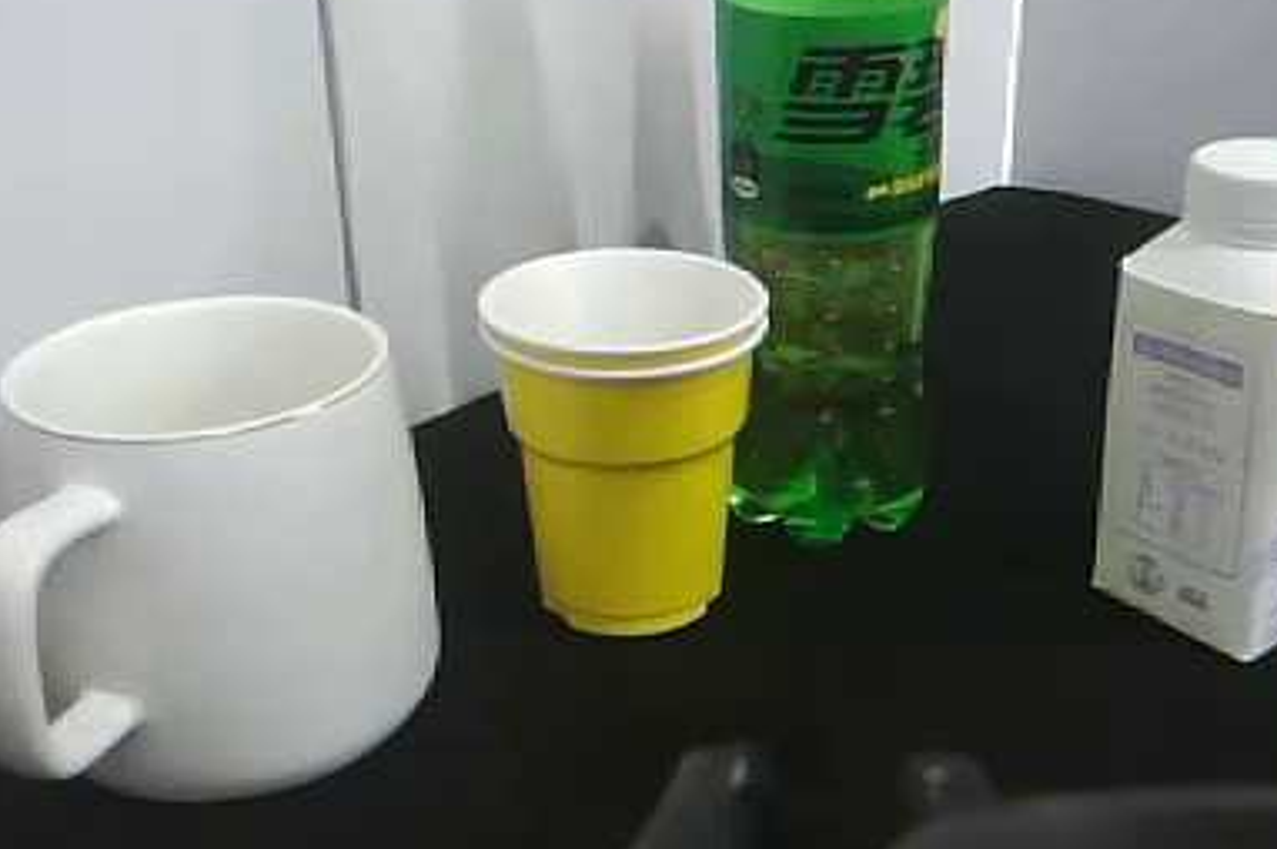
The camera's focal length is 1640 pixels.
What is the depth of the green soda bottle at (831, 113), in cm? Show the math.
Physical size ~ 5.9 cm
Endpoints: (720, 113), (941, 113)
Size in the image = 941 - 720 = 221 px
Distance from the camera = focal length * physical size / size in the image = 1640 * 5.9 / 221 = 43.8 cm
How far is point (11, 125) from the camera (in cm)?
40.8
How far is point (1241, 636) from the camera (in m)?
0.410
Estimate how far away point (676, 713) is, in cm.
39.0
